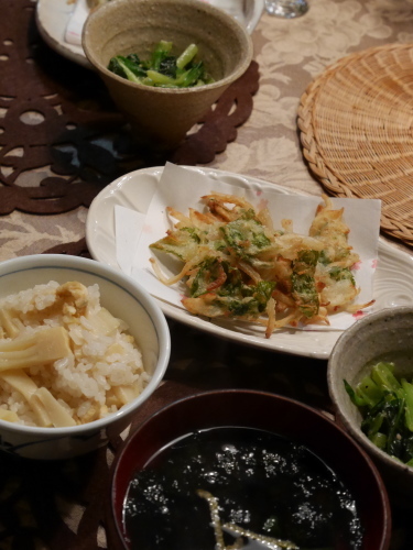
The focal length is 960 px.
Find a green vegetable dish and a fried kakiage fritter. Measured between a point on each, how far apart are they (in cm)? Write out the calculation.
Green vegetable dish: pixel (163, 68), depth: about 70.7 cm
Fried kakiage fritter: pixel (261, 263), depth: about 59.0 cm
Difference across the image: about 15.9 cm
Depth difference = 70.7 - 59.0 = 11.7 cm
Distance = sqrt(difference across the image^2 + depth difference^2) = sqrt(15.9^2 + 11.7^2) = 19.7 cm
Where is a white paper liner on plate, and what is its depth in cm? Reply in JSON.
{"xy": [280, 208], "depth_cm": 65.6}
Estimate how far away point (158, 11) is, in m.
0.710
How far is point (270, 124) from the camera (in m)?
0.758
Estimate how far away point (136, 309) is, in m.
0.530
